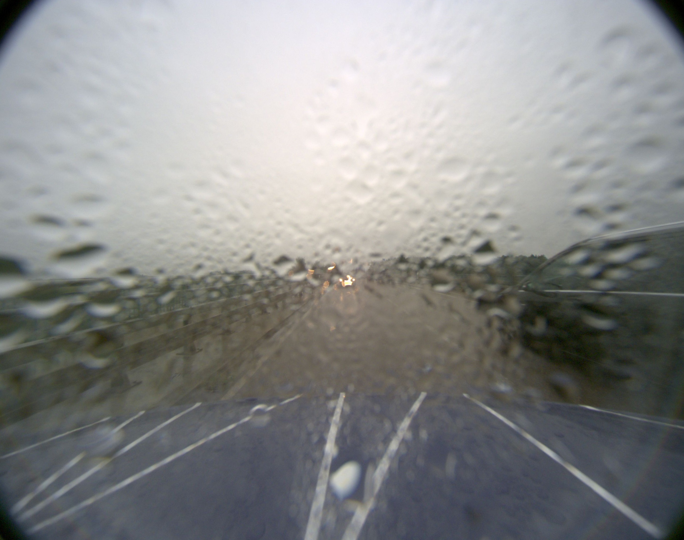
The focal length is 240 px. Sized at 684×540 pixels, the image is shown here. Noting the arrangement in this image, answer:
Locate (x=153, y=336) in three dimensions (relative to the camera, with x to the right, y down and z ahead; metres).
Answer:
(-2.81, 0.95, 3.56)

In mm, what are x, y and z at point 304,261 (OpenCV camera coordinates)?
(-9517, -2861, 59681)

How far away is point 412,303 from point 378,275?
17.6 metres

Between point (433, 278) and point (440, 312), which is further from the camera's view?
point (433, 278)

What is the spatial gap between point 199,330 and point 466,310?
27.7 ft

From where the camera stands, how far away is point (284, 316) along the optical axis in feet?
28.1

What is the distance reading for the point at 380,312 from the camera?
29.0 feet

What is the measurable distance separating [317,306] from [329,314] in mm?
2149

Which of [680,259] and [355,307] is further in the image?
[355,307]

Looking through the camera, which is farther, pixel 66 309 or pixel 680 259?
pixel 66 309

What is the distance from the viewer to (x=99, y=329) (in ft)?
17.4

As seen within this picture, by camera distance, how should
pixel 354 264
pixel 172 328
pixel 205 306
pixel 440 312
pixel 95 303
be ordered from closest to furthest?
1. pixel 172 328
2. pixel 95 303
3. pixel 440 312
4. pixel 205 306
5. pixel 354 264

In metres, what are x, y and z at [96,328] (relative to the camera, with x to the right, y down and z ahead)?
(-5.36, 1.21, 5.20)

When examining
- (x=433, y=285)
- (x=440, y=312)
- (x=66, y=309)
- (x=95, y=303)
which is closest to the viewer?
(x=66, y=309)

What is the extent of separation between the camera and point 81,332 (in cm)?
495

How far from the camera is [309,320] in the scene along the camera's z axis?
809 cm

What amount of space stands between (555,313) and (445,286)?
14242mm

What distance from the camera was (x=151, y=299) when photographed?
676cm

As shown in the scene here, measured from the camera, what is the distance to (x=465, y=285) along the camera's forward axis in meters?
13.8

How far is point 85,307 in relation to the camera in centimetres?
505

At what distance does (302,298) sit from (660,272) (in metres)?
13.6

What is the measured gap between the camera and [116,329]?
567 centimetres

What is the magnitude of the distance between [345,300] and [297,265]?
48.6 metres
